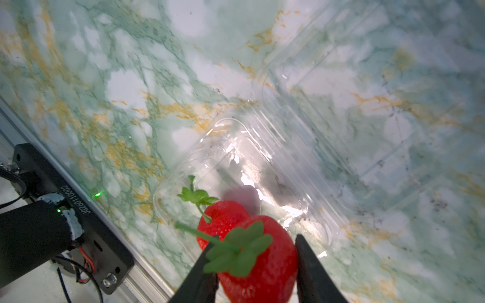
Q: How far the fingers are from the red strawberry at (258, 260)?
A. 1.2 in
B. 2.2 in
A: A.
